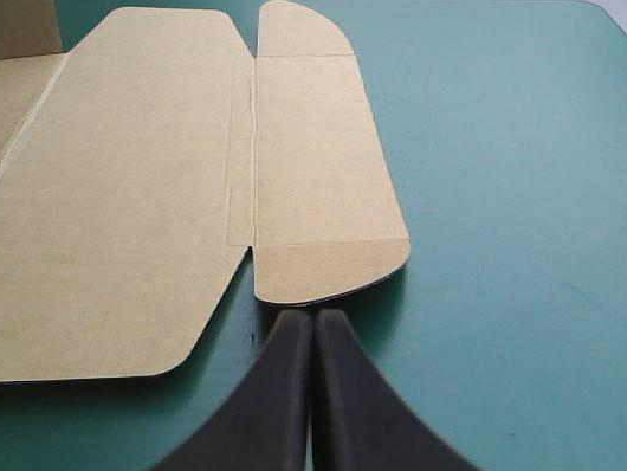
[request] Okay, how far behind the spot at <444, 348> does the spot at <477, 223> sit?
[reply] 7.5 cm
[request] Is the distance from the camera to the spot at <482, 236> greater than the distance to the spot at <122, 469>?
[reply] yep
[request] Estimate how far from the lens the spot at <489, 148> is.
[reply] 45.9 cm
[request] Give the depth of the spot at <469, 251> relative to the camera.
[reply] 37.2 cm
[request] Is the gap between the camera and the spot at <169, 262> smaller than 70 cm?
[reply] yep
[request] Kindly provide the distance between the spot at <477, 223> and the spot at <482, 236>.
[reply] 1.3 cm
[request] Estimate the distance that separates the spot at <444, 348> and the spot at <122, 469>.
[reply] 16.8 cm
